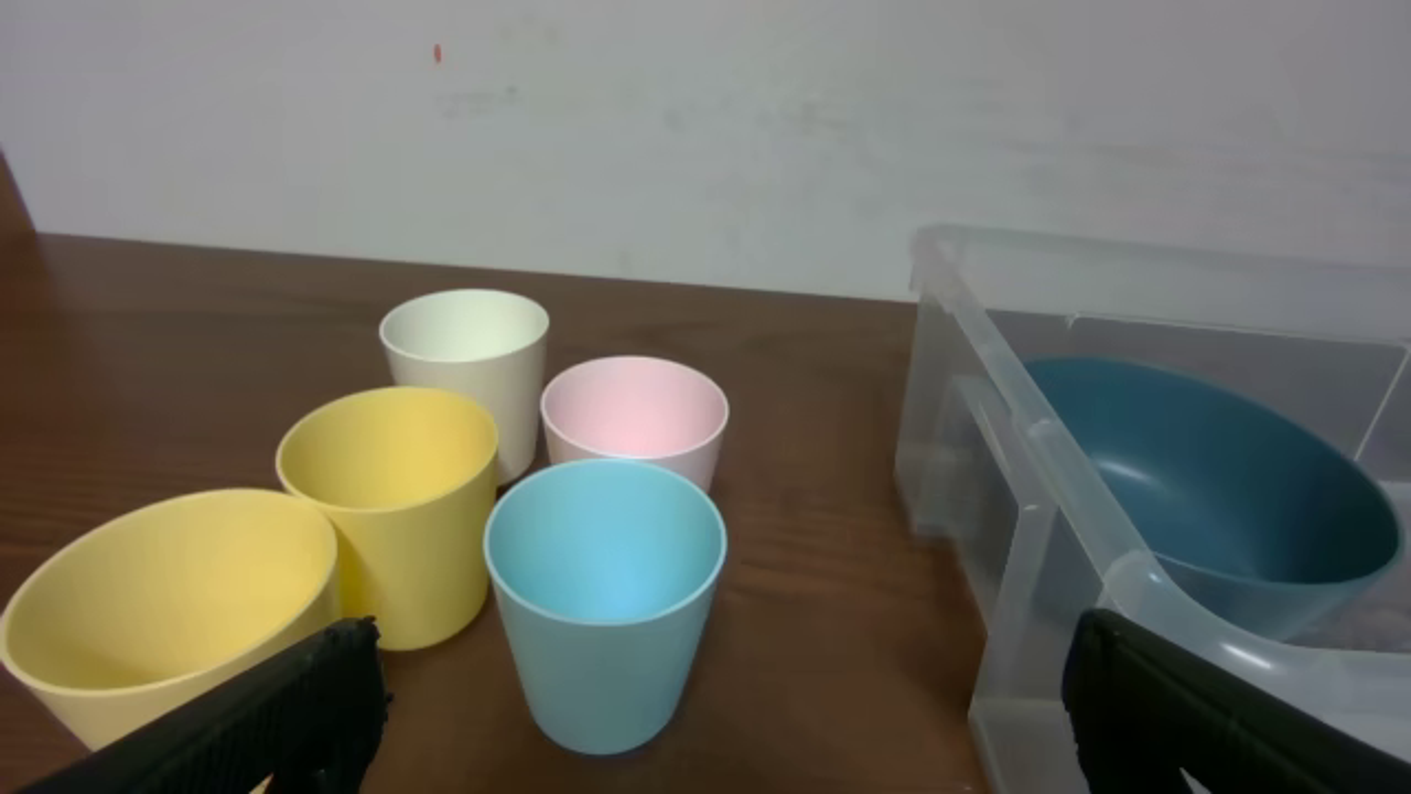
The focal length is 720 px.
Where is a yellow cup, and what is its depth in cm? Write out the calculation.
Position in the image: (384, 455)
Opposite edges: (359, 393), (469, 620)
Size in pixels = √((469 - 359)² + (620 - 393)²) = 252 px
Actual size ≈ 10.6 cm
Depth = focal length × actual size / size in pixels = 720 × 10.6 / 252 = 30.3 cm
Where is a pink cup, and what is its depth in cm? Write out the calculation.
Position in the image: (629, 406)
Opposite edges: (543, 399), (722, 431)
Size in pixels = √((722 - 543)² + (431 - 399)²) = 182 px
Actual size ≈ 8.5 cm
Depth = focal length × actual size / size in pixels = 720 × 8.5 / 182 = 33.6 cm
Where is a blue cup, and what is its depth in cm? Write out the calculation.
Position in the image: (605, 530)
Opposite edges: (544, 730), (634, 461)
Size in pixels = √((634 - 544)² + (730 - 461)²) = 284 px
Actual size ≈ 10.0 cm
Depth = focal length × actual size / size in pixels = 720 × 10.0 / 284 = 25.4 cm
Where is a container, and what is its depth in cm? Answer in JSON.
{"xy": [1275, 327], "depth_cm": 37.5}
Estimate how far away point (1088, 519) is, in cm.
18.9
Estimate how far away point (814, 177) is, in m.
0.552
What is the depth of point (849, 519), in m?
0.374
